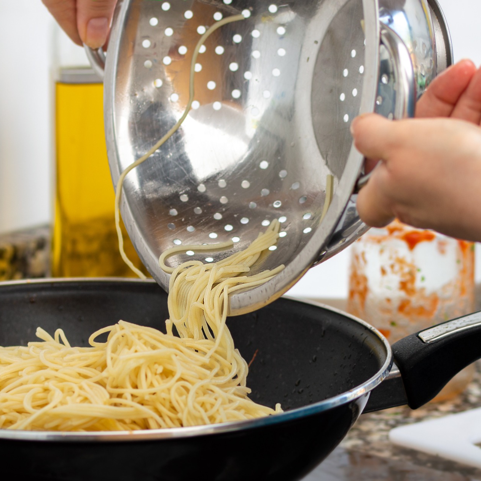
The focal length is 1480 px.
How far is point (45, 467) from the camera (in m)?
0.631
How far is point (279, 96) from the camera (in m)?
0.772
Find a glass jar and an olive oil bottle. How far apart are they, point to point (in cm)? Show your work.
Glass jar: at (413, 285), depth ≈ 91.2 cm
Olive oil bottle: at (84, 182), depth ≈ 92.4 cm
Difference across the image ≈ 21.4 cm
Depth difference = 92.4 - 91.2 = 1.2 cm
Distance = √(difference across the image² + depth difference²) = √(21.4² + 1.2²) = 21.4 cm
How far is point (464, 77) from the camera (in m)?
0.685
